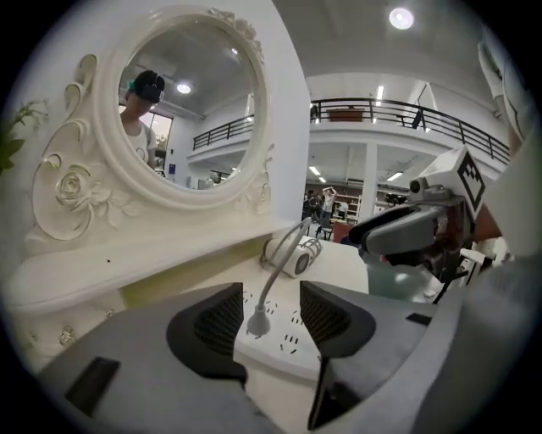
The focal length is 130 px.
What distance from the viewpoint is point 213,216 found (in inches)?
13.02

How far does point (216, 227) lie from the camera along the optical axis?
1.120 feet

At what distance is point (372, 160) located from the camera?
7.142 ft

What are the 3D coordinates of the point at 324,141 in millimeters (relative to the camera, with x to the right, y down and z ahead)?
(1286, -1861, 2679)

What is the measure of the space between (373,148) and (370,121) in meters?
0.871

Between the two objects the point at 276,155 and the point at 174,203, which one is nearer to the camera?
the point at 174,203

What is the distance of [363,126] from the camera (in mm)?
2111

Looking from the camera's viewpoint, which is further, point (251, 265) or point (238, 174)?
point (238, 174)

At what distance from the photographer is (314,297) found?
71 mm

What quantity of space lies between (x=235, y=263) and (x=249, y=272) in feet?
0.175

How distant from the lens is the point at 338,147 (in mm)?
2859

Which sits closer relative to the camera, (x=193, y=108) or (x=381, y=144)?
(x=381, y=144)

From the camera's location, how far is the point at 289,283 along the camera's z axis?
0.260 m

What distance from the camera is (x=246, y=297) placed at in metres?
0.209

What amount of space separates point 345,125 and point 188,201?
11.458 ft

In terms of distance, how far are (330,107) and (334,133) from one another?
0.984 m

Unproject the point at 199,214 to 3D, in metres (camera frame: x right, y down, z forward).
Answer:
(-0.178, -0.008, 0.290)
